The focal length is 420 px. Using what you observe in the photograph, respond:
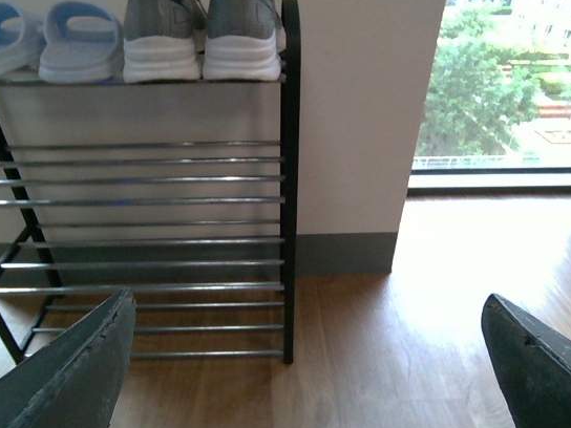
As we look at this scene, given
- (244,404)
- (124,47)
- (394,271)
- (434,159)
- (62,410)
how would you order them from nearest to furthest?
(62,410), (124,47), (244,404), (394,271), (434,159)

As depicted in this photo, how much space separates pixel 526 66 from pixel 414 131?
1.975 ft

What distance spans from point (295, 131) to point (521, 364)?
19.05 inches

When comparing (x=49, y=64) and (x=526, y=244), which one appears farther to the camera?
(x=526, y=244)

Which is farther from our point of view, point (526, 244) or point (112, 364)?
point (526, 244)

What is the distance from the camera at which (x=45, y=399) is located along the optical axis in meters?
0.07

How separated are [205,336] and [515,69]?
1042 mm

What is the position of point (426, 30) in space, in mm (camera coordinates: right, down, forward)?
(223, -290, 660)

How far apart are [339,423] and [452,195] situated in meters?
0.84

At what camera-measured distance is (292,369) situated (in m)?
0.76

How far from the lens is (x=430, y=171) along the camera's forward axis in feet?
4.14

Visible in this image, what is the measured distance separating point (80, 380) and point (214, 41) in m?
0.44

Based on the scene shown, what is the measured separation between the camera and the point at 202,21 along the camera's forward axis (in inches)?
19.41

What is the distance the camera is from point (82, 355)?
74 mm

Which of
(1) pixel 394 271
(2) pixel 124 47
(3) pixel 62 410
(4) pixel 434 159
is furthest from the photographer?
(4) pixel 434 159

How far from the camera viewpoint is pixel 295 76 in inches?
20.34

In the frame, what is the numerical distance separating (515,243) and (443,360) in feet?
1.59

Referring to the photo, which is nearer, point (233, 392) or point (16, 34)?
point (16, 34)

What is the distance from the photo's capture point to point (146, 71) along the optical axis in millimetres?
470

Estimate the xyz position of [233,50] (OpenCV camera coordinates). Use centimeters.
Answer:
(-5.8, -18.2, 46.2)

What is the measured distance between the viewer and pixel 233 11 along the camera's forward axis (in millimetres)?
447

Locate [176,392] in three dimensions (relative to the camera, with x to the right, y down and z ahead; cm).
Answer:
(-18.7, 30.8, 71.5)

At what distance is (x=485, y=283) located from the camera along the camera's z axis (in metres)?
0.97
